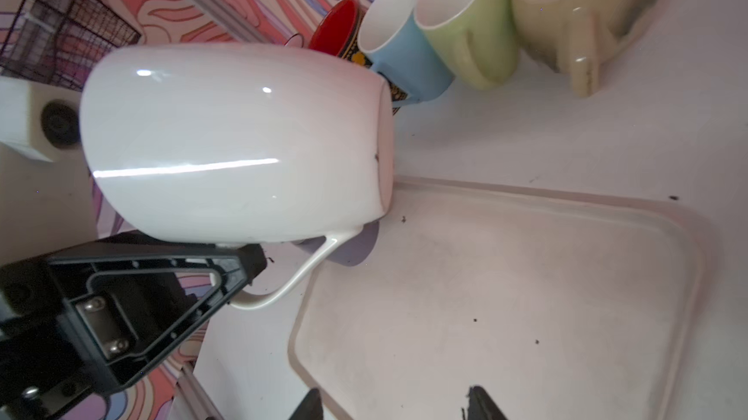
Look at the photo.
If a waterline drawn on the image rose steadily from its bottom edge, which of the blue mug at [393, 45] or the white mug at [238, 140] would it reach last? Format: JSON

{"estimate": "the blue mug"}

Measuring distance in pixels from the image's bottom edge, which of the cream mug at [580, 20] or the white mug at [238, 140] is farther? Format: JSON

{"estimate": "the cream mug"}

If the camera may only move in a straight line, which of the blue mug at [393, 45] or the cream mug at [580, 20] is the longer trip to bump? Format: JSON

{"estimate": "the blue mug"}

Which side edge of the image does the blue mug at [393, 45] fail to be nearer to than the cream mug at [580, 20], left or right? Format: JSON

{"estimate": "right"}

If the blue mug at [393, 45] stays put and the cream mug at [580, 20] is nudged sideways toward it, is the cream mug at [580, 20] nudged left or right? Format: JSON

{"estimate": "left"}

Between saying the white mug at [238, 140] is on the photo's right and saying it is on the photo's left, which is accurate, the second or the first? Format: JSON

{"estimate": "the second"}

